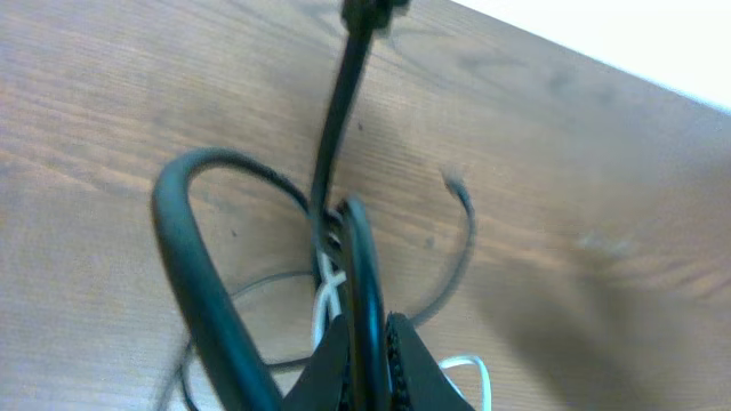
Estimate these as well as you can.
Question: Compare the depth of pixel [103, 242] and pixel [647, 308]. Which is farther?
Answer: pixel [647, 308]

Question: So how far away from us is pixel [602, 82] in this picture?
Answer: 0.543 metres

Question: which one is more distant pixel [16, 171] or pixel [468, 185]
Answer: pixel [468, 185]

